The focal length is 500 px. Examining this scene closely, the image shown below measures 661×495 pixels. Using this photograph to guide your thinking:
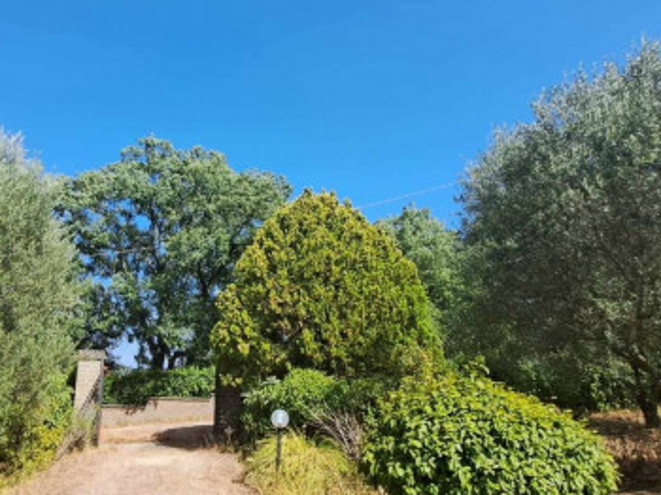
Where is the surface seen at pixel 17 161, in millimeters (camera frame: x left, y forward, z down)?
(5762, 8411, -1562)

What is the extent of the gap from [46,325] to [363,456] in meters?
6.65

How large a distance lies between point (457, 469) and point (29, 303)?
279 inches

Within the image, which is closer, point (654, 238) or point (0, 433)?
point (0, 433)

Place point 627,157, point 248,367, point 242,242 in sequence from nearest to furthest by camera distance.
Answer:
point 627,157 → point 248,367 → point 242,242

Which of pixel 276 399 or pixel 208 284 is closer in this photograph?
pixel 276 399

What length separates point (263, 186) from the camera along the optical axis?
78.7 feet

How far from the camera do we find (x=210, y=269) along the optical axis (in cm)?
2360

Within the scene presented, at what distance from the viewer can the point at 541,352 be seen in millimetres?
11011

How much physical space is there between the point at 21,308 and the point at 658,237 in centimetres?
1016

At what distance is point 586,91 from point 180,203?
707 inches

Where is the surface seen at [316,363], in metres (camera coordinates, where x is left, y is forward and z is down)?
(0.44, 11.74, 2.80)

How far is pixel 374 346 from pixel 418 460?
8561mm

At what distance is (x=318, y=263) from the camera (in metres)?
12.2

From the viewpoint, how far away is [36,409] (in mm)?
7611

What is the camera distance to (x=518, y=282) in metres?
10.4

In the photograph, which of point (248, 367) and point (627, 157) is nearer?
point (627, 157)

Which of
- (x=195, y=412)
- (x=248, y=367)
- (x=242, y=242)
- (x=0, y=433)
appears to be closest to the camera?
(x=0, y=433)

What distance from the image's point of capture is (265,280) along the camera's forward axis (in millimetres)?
12235

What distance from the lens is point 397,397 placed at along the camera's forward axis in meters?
4.48

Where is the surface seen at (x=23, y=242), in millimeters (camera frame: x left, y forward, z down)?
(5052, 7458, -66)

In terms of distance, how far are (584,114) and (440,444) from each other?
776cm

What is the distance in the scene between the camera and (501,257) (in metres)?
10.8
